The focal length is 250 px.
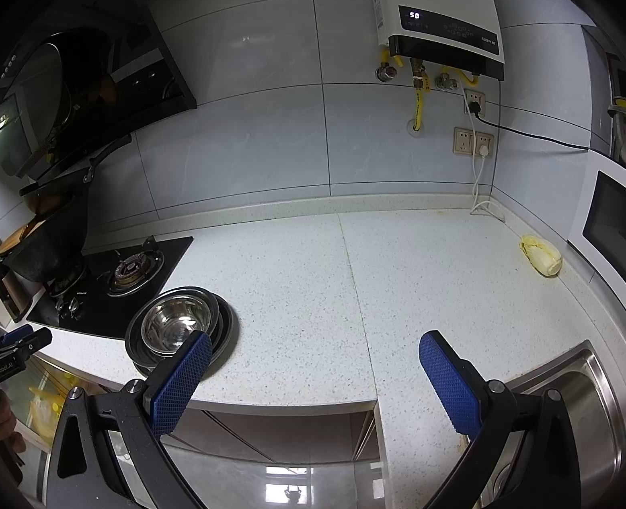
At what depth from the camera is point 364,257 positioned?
1.676 feet

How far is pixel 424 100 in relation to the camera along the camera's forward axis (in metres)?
0.525

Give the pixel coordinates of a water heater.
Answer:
(444, 31)

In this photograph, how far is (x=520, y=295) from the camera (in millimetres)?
360

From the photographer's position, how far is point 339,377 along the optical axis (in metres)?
0.290

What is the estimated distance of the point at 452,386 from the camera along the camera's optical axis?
2.82 inches

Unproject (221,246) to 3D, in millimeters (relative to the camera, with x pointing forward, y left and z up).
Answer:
(599, 234, 20)

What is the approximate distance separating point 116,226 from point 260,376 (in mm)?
822

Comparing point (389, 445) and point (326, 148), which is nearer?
point (389, 445)

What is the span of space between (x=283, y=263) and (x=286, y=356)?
0.231m

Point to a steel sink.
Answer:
(584,397)

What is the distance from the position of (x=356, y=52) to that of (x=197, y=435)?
3.468 feet

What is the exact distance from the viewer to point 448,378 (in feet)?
0.248

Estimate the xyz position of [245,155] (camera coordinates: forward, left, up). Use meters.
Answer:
(0.613, 0.183, 0.270)

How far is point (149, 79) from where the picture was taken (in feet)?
1.289

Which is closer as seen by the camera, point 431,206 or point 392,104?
point 392,104

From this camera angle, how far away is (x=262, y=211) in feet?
2.285

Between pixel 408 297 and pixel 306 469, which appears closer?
pixel 408 297

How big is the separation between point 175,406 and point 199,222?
2.364 ft
